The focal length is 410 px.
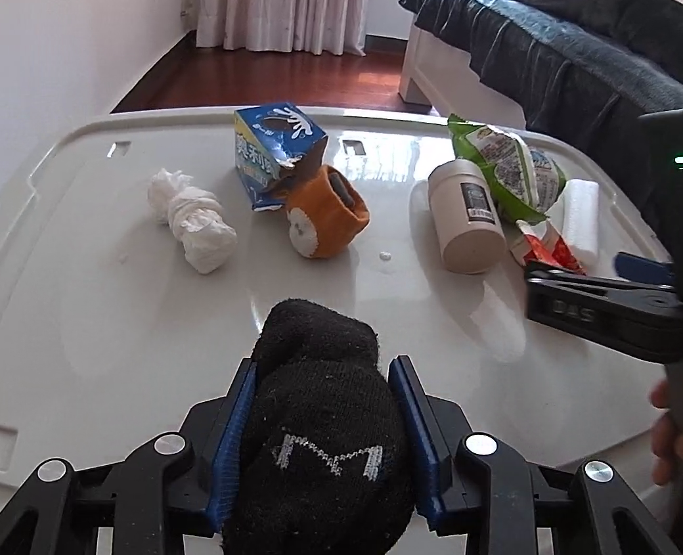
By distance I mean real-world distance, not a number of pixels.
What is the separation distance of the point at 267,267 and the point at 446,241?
0.382 ft

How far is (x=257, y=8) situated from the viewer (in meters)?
1.474

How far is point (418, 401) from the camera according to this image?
0.311ft

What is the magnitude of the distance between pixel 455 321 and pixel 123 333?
0.637ft

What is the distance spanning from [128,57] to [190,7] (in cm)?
75.3

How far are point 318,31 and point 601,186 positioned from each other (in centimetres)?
163.7

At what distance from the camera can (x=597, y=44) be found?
441 millimetres

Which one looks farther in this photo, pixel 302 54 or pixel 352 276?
pixel 302 54

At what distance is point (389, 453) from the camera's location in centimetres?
8.1

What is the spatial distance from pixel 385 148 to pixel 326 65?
148.8cm

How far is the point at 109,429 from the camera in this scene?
0.160 metres

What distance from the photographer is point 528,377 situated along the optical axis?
21.4 centimetres

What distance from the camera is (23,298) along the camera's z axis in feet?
0.654

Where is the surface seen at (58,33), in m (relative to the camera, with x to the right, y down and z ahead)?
(-0.593, -0.516, 0.579)

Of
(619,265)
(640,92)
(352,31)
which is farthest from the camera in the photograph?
(352,31)

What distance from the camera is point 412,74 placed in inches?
49.96

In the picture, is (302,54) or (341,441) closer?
(341,441)

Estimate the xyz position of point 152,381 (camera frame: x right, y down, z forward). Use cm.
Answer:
(-9.5, 5.3, 18.3)

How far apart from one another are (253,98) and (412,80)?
1.859ft

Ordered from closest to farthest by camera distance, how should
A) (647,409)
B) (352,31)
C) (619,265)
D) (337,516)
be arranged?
(337,516) < (647,409) < (619,265) < (352,31)

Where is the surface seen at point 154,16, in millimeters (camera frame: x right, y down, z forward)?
(-671, -948, 1127)

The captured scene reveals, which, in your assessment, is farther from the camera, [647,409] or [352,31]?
[352,31]

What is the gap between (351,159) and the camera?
0.351m
